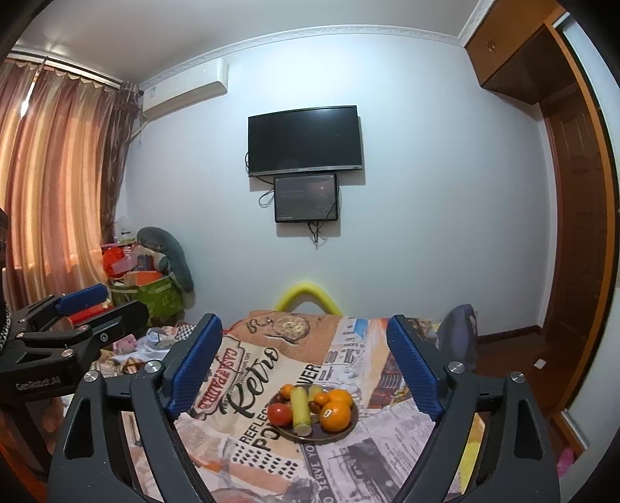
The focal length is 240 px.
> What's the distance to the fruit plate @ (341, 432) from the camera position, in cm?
37cm
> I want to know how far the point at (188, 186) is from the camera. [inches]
64in
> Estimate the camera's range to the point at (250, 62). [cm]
138cm
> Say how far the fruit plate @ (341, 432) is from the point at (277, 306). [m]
1.25m
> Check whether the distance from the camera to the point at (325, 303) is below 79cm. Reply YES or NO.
NO
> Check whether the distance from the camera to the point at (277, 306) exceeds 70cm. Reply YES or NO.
YES
